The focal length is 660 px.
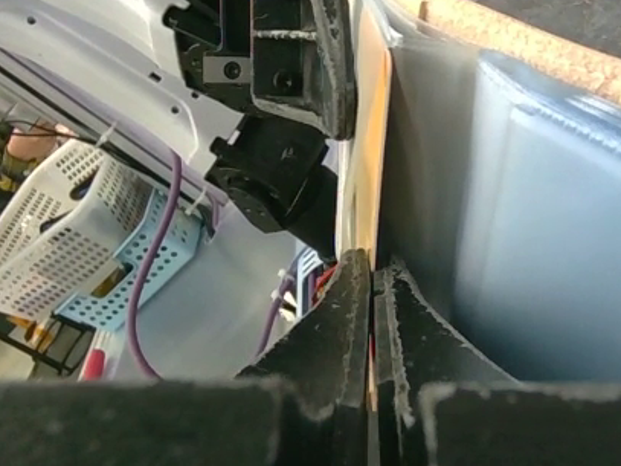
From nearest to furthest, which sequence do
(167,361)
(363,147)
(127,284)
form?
(363,147) < (167,361) < (127,284)

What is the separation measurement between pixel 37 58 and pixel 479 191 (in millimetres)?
428

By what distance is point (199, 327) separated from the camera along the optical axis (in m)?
0.744

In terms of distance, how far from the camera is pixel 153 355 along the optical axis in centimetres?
79.9

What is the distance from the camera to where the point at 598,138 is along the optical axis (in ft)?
0.312

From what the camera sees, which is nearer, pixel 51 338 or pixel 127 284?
pixel 127 284

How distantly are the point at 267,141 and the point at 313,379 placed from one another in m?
0.415

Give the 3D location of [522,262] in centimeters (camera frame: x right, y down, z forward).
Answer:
(3.8, 0.5, 11.5)

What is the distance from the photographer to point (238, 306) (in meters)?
0.697

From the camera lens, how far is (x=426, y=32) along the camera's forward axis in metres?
0.119

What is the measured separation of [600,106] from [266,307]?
1.835 ft

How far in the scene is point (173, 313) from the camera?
0.832 m

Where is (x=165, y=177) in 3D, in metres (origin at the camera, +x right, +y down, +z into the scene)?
(-0.188, -0.074, 0.891)

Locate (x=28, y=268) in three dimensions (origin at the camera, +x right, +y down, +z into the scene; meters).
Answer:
(-0.350, 0.042, 0.870)

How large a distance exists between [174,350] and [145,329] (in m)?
0.140

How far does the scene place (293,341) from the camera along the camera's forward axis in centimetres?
9.5

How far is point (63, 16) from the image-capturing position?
44.1 cm

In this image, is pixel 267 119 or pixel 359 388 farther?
pixel 267 119

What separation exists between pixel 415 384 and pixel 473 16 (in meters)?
0.068

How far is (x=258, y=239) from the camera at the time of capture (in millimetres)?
753

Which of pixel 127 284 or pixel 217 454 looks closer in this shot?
pixel 217 454

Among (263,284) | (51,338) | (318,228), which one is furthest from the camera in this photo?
(51,338)
